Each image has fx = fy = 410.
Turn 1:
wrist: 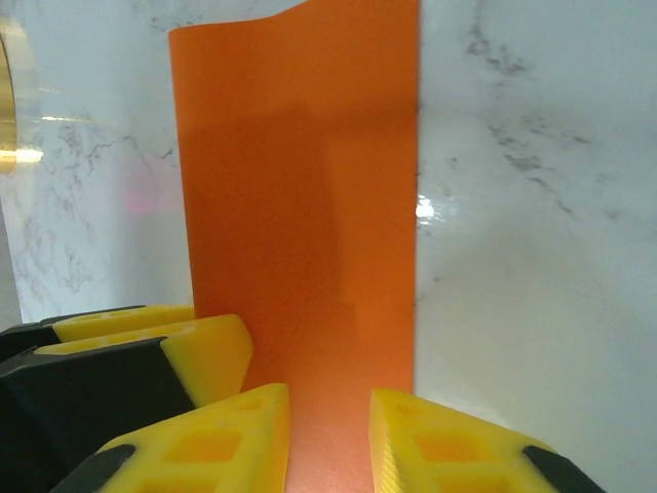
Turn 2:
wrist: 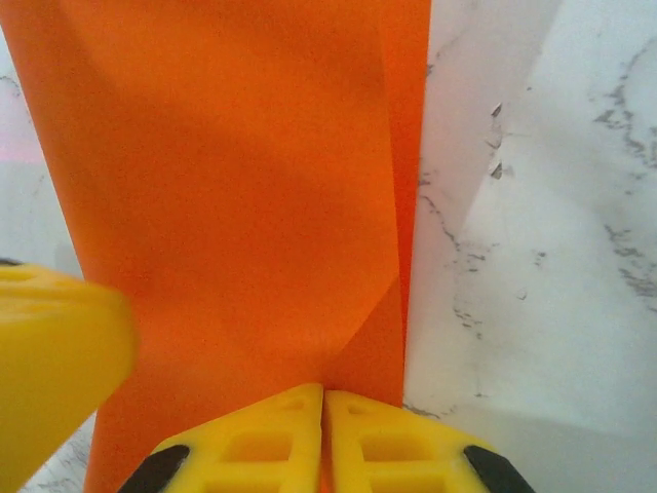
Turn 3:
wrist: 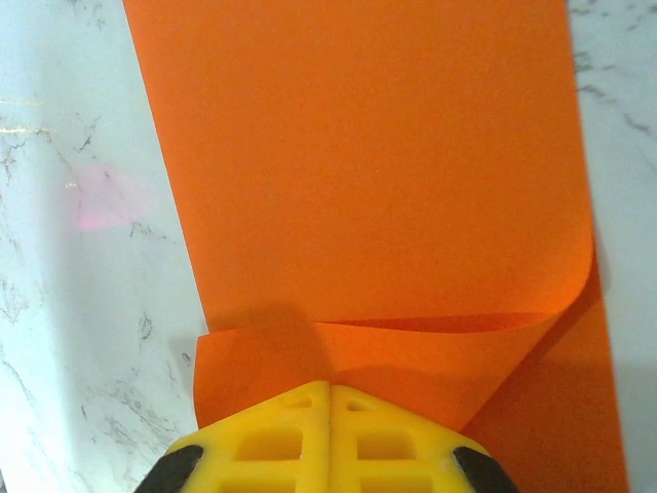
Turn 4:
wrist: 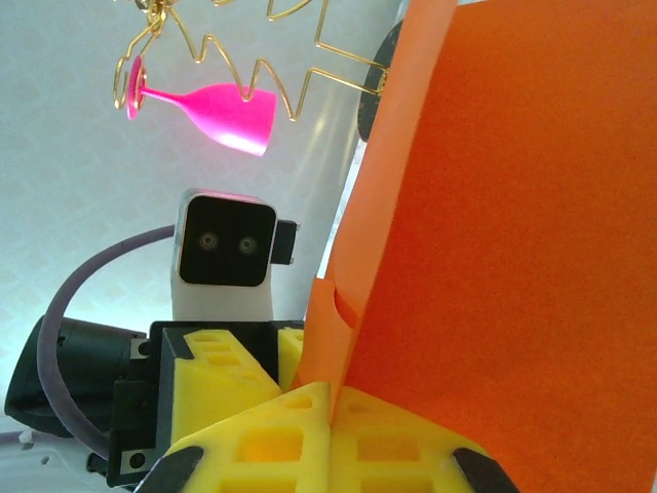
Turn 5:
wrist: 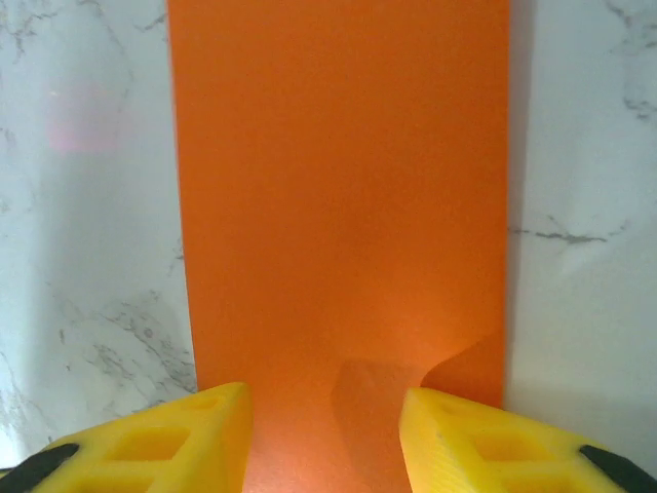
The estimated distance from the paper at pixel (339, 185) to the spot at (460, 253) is 3.1cm.
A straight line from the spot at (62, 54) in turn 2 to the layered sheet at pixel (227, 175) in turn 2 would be 6.9cm long.
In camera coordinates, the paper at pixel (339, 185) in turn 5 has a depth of 9.3cm.
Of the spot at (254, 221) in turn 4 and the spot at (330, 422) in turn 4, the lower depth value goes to the spot at (330, 422) in turn 4.
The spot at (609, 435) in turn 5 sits 7.1cm from the camera.
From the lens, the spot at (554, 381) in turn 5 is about 7.5cm away.
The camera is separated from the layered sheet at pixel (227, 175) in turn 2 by 9.7cm.
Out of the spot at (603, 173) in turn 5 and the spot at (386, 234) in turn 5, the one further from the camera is the spot at (386, 234) in turn 5.
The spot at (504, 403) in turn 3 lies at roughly 6.7cm from the camera.
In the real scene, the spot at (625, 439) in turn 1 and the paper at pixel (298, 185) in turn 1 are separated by 10.0cm, point to point.
